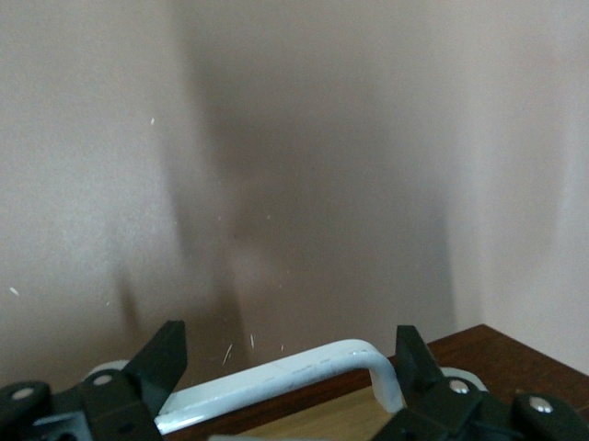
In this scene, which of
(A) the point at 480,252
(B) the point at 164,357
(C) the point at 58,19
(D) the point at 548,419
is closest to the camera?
(D) the point at 548,419

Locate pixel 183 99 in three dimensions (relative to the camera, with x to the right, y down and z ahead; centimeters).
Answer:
(-7.9, -8.7, 24.6)

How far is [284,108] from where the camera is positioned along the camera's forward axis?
26.4 centimetres

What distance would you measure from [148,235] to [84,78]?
110mm

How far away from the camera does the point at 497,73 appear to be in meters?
0.303

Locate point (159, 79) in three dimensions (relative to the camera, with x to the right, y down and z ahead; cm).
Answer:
(-9.3, -9.8, 24.0)

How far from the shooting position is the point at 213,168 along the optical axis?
258 mm

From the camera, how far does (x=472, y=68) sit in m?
0.297

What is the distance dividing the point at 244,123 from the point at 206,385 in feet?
0.601

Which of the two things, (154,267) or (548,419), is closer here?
(548,419)

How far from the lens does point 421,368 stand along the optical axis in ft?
0.384

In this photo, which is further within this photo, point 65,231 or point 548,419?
point 65,231

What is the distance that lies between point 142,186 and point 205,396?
6.59 inches

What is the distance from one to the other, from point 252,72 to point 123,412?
22.7 cm

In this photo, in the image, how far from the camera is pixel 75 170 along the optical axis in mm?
236

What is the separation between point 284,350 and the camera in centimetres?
29.3

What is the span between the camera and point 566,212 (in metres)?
0.345

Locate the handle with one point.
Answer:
(275, 381)
